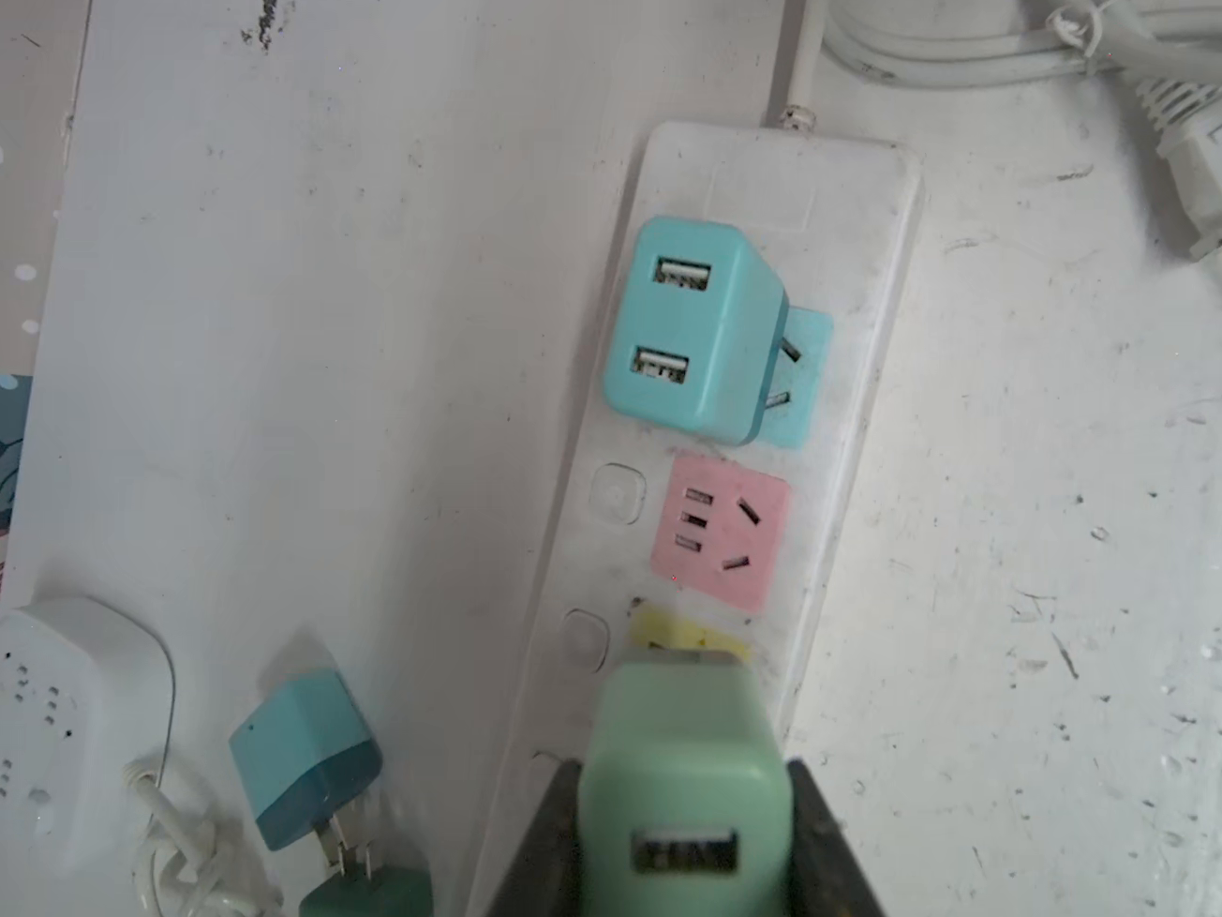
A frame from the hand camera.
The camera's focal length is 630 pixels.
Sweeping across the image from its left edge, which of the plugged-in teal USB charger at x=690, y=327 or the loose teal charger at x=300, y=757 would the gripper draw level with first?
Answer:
the loose teal charger
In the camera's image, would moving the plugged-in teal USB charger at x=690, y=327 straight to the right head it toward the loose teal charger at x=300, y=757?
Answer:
no
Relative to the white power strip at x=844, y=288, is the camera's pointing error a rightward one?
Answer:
no
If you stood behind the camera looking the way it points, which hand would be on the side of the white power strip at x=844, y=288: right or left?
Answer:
right
